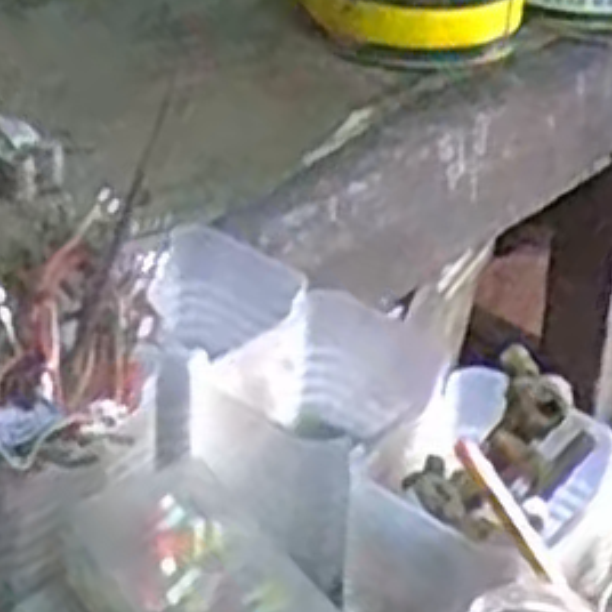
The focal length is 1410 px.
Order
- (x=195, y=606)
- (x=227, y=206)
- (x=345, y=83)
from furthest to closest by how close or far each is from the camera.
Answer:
(x=345, y=83) > (x=227, y=206) > (x=195, y=606)

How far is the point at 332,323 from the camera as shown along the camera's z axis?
2.290 ft

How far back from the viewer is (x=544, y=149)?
1.02m

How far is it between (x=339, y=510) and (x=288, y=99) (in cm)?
39.9

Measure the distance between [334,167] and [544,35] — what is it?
26.7cm

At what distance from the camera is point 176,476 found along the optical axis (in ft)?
2.06

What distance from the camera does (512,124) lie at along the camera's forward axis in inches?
38.77

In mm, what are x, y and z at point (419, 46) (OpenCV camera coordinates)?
(77, -178, 959)

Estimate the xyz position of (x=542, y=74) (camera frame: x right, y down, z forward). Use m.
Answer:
(0.172, -0.169, 1.013)

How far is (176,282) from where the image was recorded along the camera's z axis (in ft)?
2.45

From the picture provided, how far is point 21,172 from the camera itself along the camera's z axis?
0.78m

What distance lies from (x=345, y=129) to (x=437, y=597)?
397mm

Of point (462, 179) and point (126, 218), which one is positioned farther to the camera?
point (462, 179)

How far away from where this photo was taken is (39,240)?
643 millimetres

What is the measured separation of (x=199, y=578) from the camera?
0.60m

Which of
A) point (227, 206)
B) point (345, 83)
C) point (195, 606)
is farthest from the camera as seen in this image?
point (345, 83)

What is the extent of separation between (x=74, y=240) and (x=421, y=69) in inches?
15.58

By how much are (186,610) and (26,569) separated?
0.232 feet

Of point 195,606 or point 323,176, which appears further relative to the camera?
point 323,176

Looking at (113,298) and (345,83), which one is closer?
(113,298)

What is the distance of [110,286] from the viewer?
0.62 metres

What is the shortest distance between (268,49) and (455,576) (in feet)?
1.66

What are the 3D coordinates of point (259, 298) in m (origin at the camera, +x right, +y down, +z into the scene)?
(-0.026, -0.005, 0.808)
